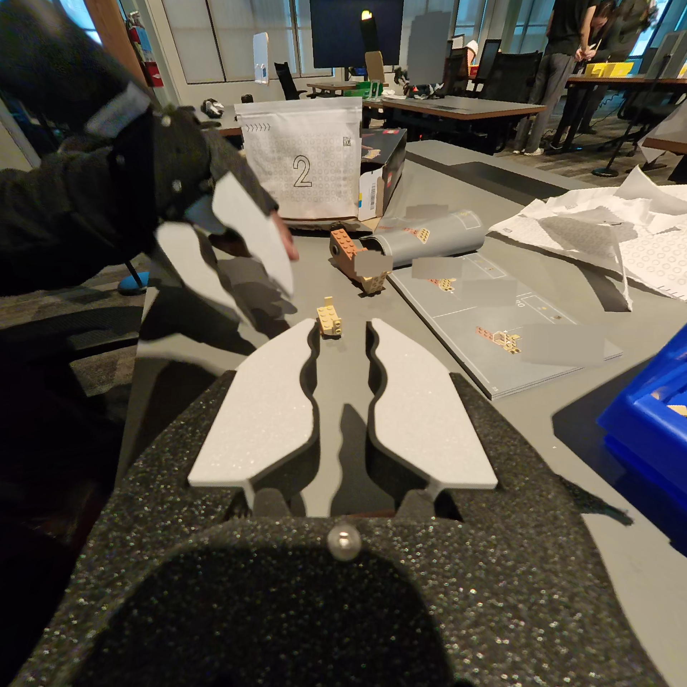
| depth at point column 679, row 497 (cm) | 14.3 |
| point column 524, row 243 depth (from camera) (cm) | 37.4 |
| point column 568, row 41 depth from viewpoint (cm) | 295.3 |
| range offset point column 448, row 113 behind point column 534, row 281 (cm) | 179.7 |
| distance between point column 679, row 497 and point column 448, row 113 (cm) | 270.8 |
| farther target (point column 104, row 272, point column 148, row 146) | point column 104, row 272 |
